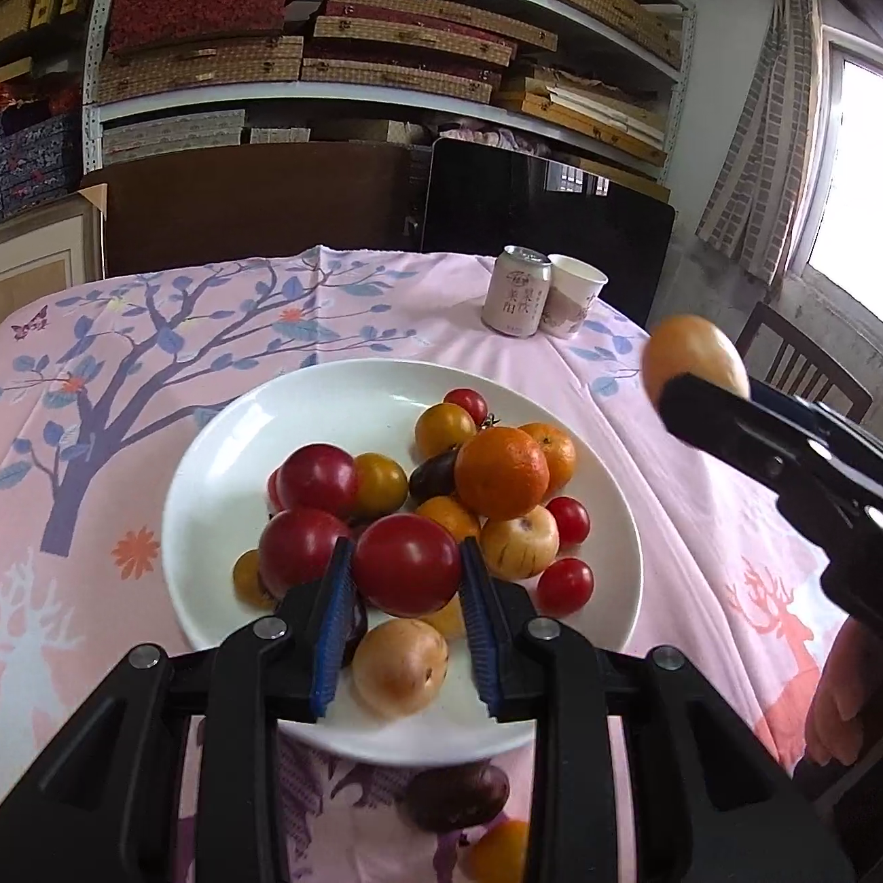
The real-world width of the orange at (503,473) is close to two inches.
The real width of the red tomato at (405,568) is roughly one inch.
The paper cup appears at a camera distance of sixteen inches.
